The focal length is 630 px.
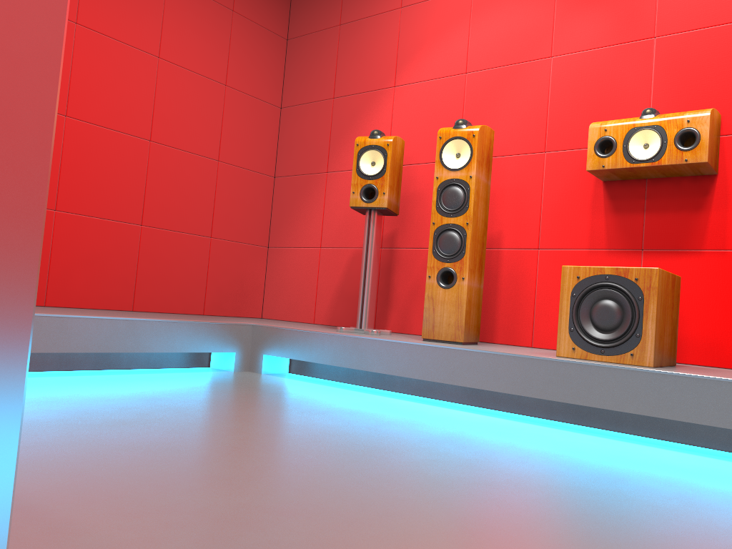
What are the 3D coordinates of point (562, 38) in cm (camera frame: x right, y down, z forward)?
(101, -121, 325)

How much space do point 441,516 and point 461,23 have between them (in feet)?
10.3

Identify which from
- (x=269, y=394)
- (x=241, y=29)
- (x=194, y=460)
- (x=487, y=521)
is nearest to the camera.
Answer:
(x=487, y=521)

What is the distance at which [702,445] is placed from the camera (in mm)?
2164

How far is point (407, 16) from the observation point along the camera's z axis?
3.89 m

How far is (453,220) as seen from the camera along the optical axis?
9.54 feet

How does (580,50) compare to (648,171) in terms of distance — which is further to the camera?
(580,50)

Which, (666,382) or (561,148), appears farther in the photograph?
(561,148)

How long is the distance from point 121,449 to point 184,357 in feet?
5.85

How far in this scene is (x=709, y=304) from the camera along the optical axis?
8.92 ft

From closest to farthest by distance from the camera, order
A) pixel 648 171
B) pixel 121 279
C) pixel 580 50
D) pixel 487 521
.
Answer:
pixel 487 521 → pixel 648 171 → pixel 580 50 → pixel 121 279

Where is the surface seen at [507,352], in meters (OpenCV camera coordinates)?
(0.54, 0.30, 2.42)

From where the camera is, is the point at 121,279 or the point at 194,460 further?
the point at 121,279

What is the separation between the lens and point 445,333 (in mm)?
2879

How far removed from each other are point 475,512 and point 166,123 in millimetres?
3234

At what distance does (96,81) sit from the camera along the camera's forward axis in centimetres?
344

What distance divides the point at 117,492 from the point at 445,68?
123 inches

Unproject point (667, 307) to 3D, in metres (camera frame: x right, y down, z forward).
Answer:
(1.14, 0.13, 2.39)

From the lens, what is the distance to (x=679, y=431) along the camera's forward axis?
87.1 inches

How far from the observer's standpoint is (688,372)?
214 cm

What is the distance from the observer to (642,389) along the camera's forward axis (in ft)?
6.93

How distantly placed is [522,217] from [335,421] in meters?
1.70

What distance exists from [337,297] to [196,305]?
89 cm
